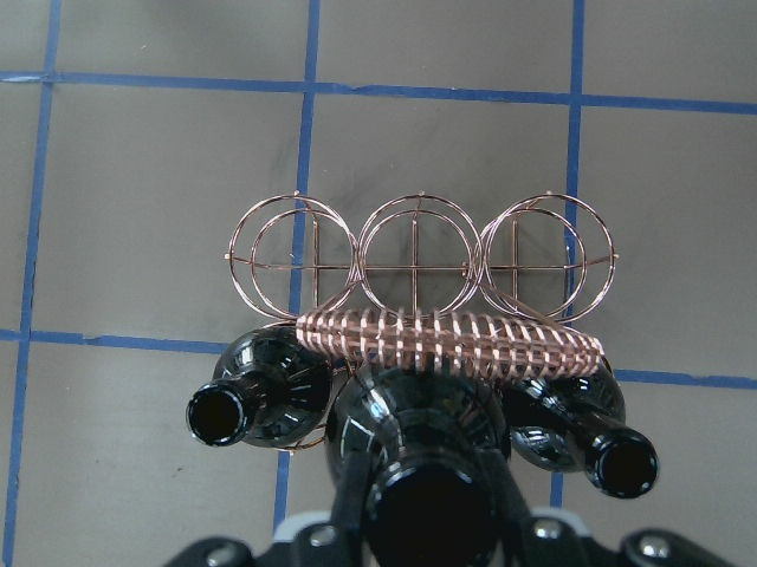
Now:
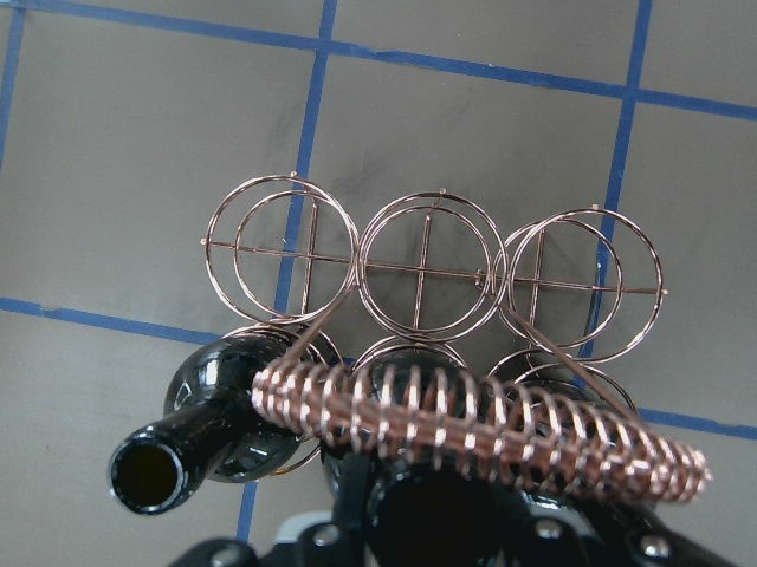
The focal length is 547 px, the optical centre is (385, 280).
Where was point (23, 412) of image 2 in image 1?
[73, 433]
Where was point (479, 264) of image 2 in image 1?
[463, 257]
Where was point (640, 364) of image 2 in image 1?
[614, 331]
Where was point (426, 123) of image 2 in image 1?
[404, 142]
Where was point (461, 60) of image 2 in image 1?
[428, 87]
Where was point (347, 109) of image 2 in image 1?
[335, 138]
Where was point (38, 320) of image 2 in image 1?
[82, 349]
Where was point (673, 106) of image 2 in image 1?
[613, 106]
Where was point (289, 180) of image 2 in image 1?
[293, 198]
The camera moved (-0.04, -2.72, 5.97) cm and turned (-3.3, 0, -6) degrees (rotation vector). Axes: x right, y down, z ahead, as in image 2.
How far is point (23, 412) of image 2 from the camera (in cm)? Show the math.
In image 1: (73, 433)
Lens distortion: small
With the camera's turn undone = (73, 433) rotated by (3.3, 0, 6) degrees = (64, 367)
Parallax in y = 367 - 412 = -45 px
Pixels from centre = 367 - 280 = 87 px
Depth = (focal length * move down - pixels from centre * move ahead) / parallax = (547 * (-2.72) - 87 * 5.97) / (-45) = (-1487.84 - 519.39) / (-45) = -2007.23 / (-45) = 44.6 cm
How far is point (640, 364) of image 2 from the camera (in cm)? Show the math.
In image 1: (614, 331)
Lens distortion: small
With the camera's turn undone = (614, 331) rotated by (3.3, 0, 6) degrees = (608, 323)
Parallax in y = 323 - 364 = -41 px
Pixels from centre = 323 - 280 = 43 px
Depth = (focal length * move down - pixels from centre * move ahead) / parallax = (547 * (-2.72) - 43 * 5.97) / (-41) = (-1487.84 - 256.71) / (-41) = -1744.55 / (-41) = 42.5 cm
